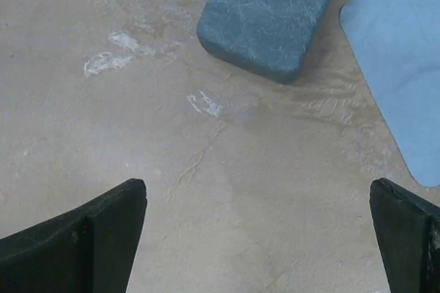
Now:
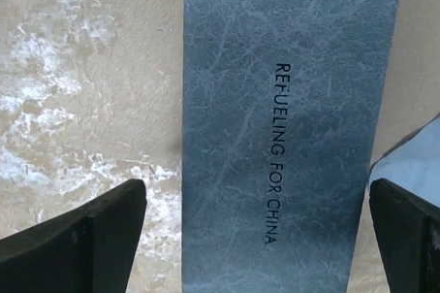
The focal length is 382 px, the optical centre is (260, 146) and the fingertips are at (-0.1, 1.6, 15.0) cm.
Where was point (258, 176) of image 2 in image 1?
out of view
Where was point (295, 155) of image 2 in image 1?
out of view
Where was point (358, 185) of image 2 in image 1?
out of view
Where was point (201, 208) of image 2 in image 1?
out of view
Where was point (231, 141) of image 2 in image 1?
out of view
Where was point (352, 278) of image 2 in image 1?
[311, 86]
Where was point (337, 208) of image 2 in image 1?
out of view
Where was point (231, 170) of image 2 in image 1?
out of view
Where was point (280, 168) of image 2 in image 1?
out of view
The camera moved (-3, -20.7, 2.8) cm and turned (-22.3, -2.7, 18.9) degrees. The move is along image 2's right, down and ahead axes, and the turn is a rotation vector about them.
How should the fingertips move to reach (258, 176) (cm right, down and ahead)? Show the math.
Same point in image 1: out of view, so can't triangulate
Depth by eye ≈ 13.3 cm
Right of the camera = (x - centre x) × depth / focal length = (258 - 260) × 13.3 / 382 = -0.1 cm
Down from the camera = (y - centre y) × depth / focal length = (176 - 146) × 13.3 / 382 = 1.0 cm
Offset = (right, down, depth) - fingertips = (-0.1, 1.0, 13.3) - (-0.1, 1.6, 15.0) = (0.0, -0.6, -1.7) cm
If I closed now, would that point be between the fingertips? maybe
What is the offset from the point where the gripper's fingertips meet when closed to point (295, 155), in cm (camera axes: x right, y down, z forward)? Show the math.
Same point in image 1: out of view, so can't triangulate
Depth by eye ≈ 13.0 cm
Right of the camera = (x - centre x) × depth / focal length = (295 - 260) × 13.0 / 382 = 1.2 cm
Down from the camera = (y - centre y) × depth / focal length = (155 - 146) × 13.0 / 382 = 0.3 cm
Offset = (right, down, depth) - fingertips = (1.2, 0.3, 13.0) - (-0.1, 1.6, 15.0) = (1.3, -1.3, -2.0) cm
If I closed now, would that point be between the fingertips? no
